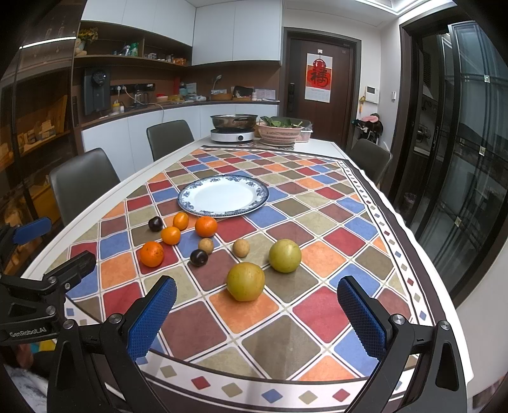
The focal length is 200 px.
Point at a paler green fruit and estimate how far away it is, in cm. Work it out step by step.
Position in the image: (284, 255)
Edge pixels: (268, 255), (301, 255)
Size in the image = 301 - 268 = 33 px
Physical size ~ 4.5 cm
Distance = focal length * physical size / size in the image = 200 * 4.5 / 33 = 27.3 cm
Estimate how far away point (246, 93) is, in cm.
194.5
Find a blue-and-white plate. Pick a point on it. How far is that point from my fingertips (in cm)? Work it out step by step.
Where the fingertips would meet: pixel (258, 272), depth ~ 12.9 cm
Blue-and-white plate: pixel (221, 195), depth ~ 46.7 cm
Forward = object depth - fingertip depth = 46.7 - 12.9 = 33.8 cm
Right of the fingertips ~ -8.7 cm
Down from the fingertips ~ -9.2 cm
Total distance = sqrt(forward**2 + right**2 + down**2) = sqrt(33.8**2 + (-8.7)**2 + (-9.2)**2) = 36.1 cm
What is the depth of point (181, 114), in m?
1.581
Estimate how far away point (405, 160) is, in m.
1.518
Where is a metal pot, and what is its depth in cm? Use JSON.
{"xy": [221, 121], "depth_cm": 92.2}
